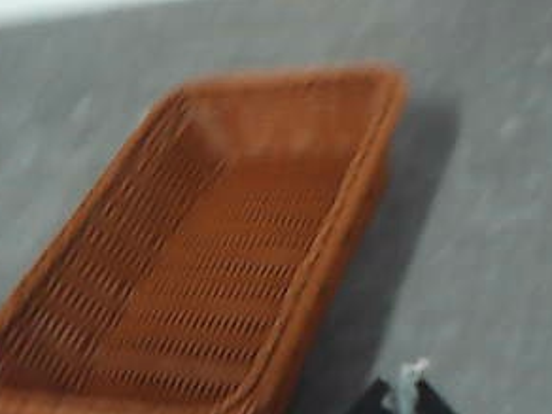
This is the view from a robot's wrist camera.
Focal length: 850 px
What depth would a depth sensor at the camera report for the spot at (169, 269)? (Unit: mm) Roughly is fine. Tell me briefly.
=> The estimated depth of the spot at (169, 269) from the camera is 586 mm.
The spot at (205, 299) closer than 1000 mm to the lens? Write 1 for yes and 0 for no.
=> 1
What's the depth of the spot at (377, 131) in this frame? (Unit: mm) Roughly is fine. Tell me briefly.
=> The spot at (377, 131) appears at a camera distance of 510 mm.
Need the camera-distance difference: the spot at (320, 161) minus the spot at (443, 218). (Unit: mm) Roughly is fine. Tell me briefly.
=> The range offset of the spot at (320, 161) beyond the spot at (443, 218) is 84 mm.
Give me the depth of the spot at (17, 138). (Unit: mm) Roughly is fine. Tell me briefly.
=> In this image, the depth of the spot at (17, 138) is roughly 799 mm.
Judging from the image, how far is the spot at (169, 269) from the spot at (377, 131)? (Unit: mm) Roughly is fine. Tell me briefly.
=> The 3D distance between the spot at (169, 269) and the spot at (377, 131) comes to 174 mm.
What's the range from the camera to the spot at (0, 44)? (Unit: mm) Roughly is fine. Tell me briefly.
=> The depth of the spot at (0, 44) is 975 mm.
